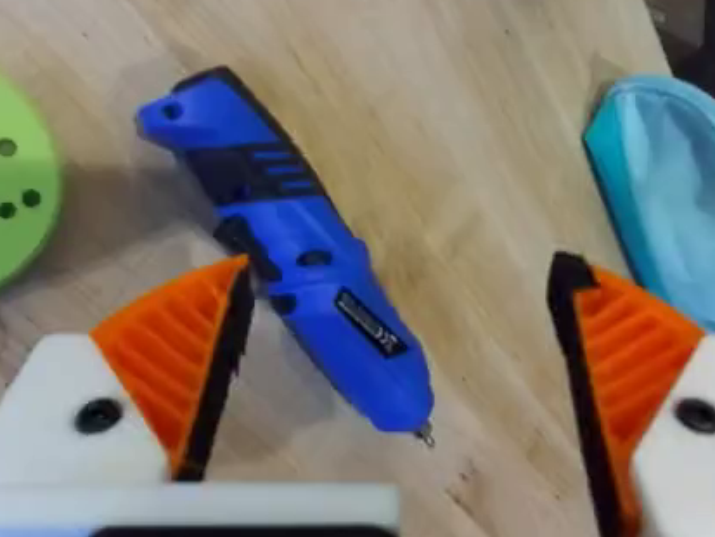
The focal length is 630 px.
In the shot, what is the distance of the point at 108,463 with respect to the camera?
134mm

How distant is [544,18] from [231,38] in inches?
8.56

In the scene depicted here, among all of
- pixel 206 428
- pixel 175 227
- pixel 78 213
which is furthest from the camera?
pixel 175 227

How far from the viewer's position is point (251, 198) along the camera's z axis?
0.26 metres

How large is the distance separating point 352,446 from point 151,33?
227 mm

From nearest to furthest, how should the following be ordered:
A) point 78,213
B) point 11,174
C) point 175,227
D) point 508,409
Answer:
1. point 11,174
2. point 78,213
3. point 175,227
4. point 508,409

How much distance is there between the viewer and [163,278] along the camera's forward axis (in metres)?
0.28

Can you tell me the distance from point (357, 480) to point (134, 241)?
0.587ft

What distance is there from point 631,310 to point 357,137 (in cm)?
20.2

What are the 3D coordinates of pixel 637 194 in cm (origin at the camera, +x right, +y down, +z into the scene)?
(19.2, -5.1, 42.4)

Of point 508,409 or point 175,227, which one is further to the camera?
point 508,409

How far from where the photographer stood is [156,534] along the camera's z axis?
11.6 cm

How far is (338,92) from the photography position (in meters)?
0.32

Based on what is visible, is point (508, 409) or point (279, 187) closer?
point (279, 187)

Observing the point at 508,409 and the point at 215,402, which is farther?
the point at 508,409

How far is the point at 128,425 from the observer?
14.4cm

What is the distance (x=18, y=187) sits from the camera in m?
0.23

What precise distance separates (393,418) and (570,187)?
0.22 m

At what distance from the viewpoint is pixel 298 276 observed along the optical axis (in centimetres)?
27.2

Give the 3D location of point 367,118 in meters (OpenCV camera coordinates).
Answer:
(0.005, -0.078, 0.329)

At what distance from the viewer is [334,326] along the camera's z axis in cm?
28.3

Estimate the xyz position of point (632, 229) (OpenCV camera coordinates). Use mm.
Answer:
(199, -28, 448)

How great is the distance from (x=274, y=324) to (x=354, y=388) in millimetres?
50
